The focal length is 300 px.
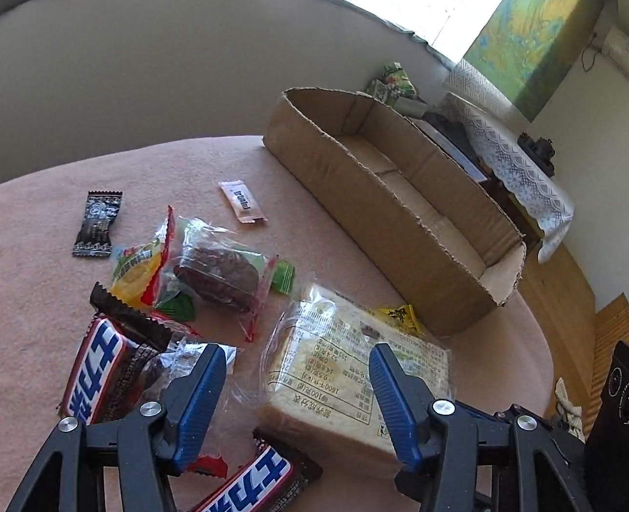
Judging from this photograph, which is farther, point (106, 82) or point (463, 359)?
point (106, 82)

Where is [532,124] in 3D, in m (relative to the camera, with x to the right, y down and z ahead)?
(1.654, -1.011, 1.666)

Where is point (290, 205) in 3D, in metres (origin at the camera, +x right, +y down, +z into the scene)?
(-0.020, -0.042, 0.247)

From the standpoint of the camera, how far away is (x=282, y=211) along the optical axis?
0.786 ft

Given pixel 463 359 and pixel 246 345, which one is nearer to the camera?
pixel 246 345

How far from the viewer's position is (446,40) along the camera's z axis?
2.522ft

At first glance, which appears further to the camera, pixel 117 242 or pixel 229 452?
pixel 117 242

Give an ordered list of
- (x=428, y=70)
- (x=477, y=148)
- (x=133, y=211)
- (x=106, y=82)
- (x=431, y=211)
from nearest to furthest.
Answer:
(x=133, y=211) < (x=431, y=211) < (x=106, y=82) < (x=428, y=70) < (x=477, y=148)

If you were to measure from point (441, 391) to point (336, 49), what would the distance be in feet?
2.616

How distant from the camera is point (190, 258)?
14.0cm

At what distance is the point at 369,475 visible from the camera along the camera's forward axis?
0.135 metres

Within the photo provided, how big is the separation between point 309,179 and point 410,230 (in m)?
0.104

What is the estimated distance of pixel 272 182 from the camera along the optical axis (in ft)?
0.844

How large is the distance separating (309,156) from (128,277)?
168mm

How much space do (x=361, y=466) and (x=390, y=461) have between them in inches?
0.72

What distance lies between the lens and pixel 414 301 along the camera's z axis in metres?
0.222

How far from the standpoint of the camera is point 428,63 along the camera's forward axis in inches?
32.79

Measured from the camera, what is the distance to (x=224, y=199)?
22.3cm

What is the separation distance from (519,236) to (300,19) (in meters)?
0.631

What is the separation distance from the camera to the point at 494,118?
4.078ft

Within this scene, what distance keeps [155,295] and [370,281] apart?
0.513ft

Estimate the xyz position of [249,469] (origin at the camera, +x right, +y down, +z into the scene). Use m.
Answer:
(-0.027, 0.093, 0.105)

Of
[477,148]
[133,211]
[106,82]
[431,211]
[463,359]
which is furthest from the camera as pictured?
[477,148]
